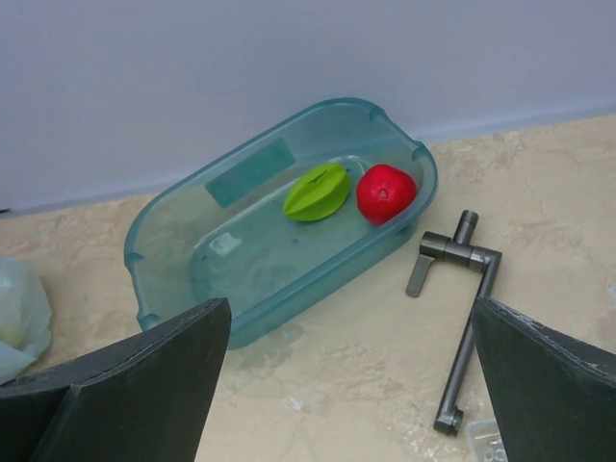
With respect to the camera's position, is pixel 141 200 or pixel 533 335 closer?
pixel 533 335

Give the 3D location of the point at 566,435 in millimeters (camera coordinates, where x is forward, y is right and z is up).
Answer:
(77, 51, -41)

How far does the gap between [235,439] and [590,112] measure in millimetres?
599

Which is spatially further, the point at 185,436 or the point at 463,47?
the point at 463,47

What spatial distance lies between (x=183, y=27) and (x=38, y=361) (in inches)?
18.54

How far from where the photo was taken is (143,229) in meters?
0.551

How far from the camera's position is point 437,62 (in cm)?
51.7

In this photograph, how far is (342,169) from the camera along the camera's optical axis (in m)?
0.546

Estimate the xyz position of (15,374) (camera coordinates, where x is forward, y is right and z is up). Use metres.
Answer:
(0.550, -0.357, -0.178)

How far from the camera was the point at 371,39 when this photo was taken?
0.504m

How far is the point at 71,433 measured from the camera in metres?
0.070

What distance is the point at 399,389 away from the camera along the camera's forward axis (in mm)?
404

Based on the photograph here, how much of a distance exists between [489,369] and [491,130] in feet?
1.694

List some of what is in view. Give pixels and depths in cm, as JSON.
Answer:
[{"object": "grey metal crank", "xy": [459, 371], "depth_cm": 37.1}, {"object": "red round fruit", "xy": [387, 192], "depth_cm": 46.2}, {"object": "green ridged fruit", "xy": [316, 192], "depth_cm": 54.0}, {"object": "teal tub", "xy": [227, 260], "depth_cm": 58.0}]

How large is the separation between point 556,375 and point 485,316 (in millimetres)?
46

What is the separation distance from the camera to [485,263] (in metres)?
0.423

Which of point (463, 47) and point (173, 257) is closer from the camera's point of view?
point (463, 47)

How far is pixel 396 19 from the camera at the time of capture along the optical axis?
480 mm
